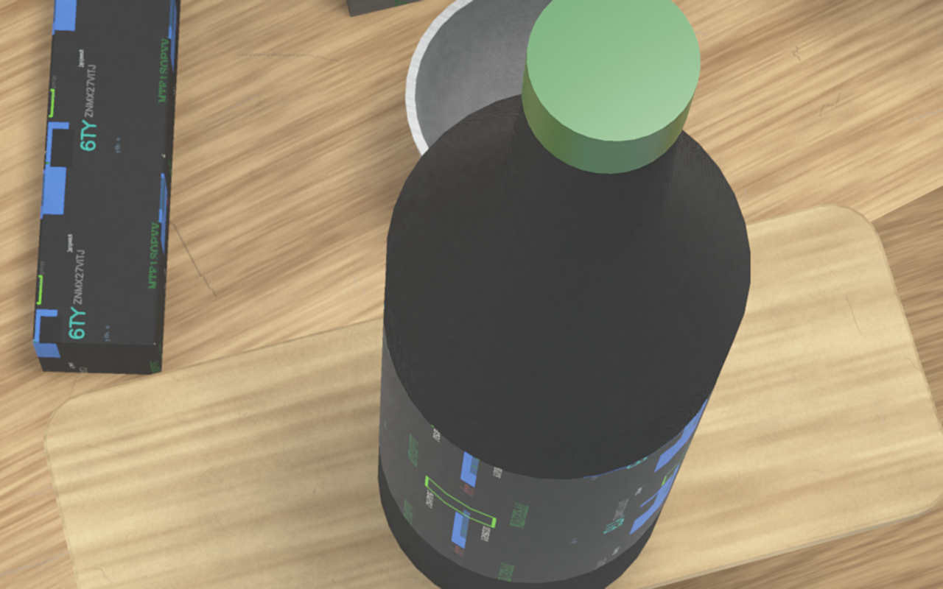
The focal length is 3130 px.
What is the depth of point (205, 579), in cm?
81.6
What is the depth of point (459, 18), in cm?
102.7
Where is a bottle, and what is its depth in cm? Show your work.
Pixel: (558, 309)
Opposite edges: (385, 288), (746, 301)
Size in pixels = sqrt((746 - 385)^2 + (301 - 288)^2) = 361 px
True size ≈ 7.4 cm
Distance = focal length * true size / size in pixels = 3130 * 7.4 / 361 = 64.2 cm
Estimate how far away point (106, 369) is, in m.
1.07
